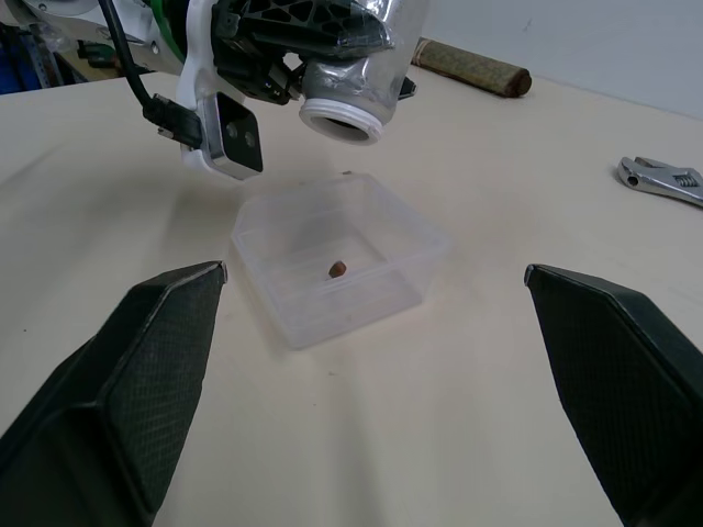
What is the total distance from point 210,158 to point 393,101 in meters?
0.099

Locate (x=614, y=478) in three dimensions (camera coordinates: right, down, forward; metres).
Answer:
(0.043, 0.035, 0.069)

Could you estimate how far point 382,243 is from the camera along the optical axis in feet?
1.034

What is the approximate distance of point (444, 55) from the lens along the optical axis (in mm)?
663

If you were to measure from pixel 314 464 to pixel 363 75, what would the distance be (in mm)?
181

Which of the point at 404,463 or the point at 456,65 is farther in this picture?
the point at 456,65

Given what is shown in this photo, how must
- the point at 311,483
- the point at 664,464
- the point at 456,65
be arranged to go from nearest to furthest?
the point at 664,464 → the point at 311,483 → the point at 456,65

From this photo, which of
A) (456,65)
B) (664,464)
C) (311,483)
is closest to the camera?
(664,464)

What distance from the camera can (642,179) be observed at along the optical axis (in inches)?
15.59

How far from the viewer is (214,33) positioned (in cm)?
21.5

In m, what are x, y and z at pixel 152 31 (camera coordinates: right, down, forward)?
(-0.108, -0.128, 0.236)

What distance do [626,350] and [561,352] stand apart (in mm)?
20

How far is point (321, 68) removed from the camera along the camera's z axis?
20.6 cm

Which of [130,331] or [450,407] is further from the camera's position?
[450,407]

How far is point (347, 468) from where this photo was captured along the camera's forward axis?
19.0 centimetres

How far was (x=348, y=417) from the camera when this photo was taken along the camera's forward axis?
21.1 centimetres

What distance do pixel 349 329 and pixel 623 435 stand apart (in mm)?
194

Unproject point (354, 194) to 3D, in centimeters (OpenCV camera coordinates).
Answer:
(0.6, -5.1, 32.8)

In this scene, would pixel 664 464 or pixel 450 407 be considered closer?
pixel 664 464

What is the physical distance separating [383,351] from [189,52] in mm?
190

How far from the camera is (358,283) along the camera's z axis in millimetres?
232

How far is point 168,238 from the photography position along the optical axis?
31.1cm
